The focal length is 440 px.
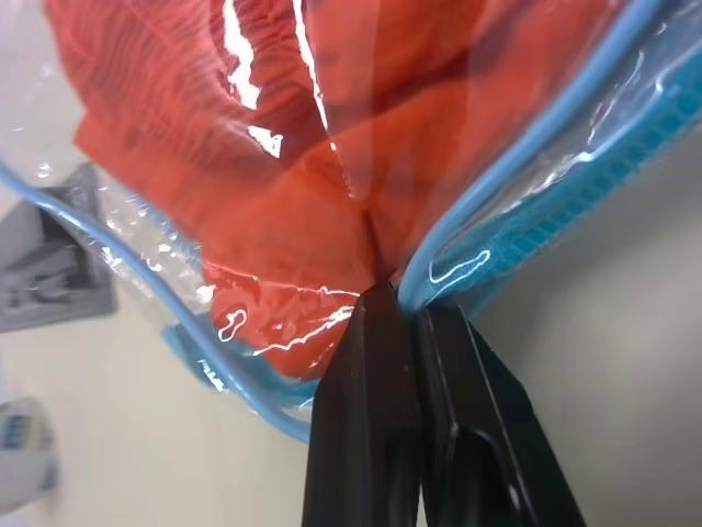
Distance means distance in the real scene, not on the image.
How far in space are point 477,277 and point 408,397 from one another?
1.11 inches

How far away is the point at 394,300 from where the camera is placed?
0.251 ft

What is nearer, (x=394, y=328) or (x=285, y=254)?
(x=394, y=328)

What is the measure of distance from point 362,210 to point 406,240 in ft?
0.039

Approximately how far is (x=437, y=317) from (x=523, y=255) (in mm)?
20

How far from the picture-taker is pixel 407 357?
0.219ft

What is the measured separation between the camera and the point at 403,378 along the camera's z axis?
6.3 cm

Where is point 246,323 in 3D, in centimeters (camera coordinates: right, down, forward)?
(-2.8, 1.5, 11.5)

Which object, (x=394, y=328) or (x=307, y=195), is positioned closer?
(x=394, y=328)

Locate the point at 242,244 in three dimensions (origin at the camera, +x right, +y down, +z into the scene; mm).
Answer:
(-29, -6, 115)

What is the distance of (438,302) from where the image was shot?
7.5 cm

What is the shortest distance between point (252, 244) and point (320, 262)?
0.022 m

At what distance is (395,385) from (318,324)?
43 millimetres

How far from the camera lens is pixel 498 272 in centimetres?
7.8

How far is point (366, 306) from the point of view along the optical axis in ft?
0.248

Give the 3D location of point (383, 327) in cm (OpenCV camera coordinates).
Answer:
(0.5, 1.0, 7.1)

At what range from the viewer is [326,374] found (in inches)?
2.76

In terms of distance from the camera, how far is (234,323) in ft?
0.385

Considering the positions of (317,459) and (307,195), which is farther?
(307,195)

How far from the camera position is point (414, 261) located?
7.8 centimetres

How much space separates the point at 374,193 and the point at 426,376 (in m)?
0.042
